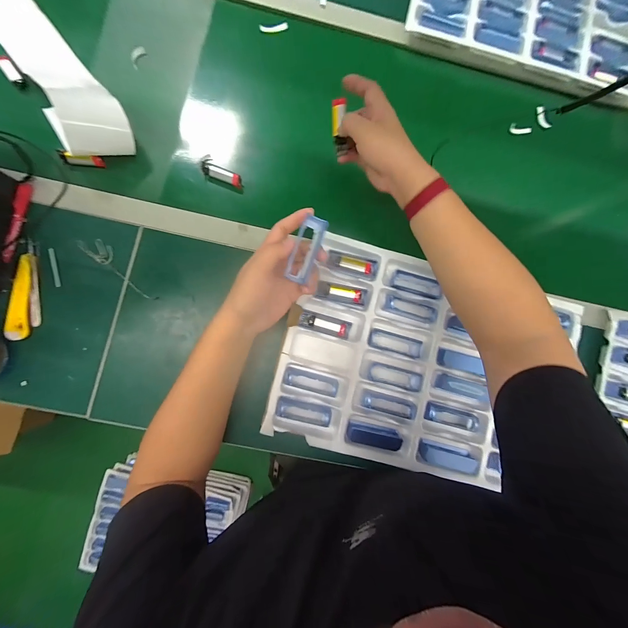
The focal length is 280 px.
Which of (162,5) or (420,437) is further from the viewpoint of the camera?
(162,5)

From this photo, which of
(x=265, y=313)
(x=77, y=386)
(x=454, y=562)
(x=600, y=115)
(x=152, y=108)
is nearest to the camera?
(x=454, y=562)

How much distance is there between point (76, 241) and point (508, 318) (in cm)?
59.5

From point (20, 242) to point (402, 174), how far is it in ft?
1.825

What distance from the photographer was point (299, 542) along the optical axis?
262 mm

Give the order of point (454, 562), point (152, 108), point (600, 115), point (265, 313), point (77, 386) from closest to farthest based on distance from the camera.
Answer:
point (454, 562) → point (265, 313) → point (77, 386) → point (152, 108) → point (600, 115)

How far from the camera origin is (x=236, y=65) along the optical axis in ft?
1.645

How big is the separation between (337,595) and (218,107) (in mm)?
693

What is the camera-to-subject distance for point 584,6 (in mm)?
524

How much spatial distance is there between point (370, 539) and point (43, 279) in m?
0.546

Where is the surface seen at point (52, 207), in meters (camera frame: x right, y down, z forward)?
(-0.404, -0.165, 0.426)

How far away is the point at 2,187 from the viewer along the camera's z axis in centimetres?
39.5

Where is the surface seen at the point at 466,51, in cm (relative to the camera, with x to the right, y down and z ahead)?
(27.7, -47.8, 50.1)

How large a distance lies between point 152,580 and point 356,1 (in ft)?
2.842

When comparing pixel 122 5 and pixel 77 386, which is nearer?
pixel 77 386

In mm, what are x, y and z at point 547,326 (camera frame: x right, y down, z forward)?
(250, 13, 295)

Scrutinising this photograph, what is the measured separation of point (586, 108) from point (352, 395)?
0.705m

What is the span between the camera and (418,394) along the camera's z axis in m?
0.419

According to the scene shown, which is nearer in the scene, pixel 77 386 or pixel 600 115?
pixel 77 386

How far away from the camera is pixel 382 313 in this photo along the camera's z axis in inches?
17.45

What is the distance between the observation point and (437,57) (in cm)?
52.0

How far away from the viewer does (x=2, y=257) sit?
15.65 inches

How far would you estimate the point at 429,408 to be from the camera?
41.9cm
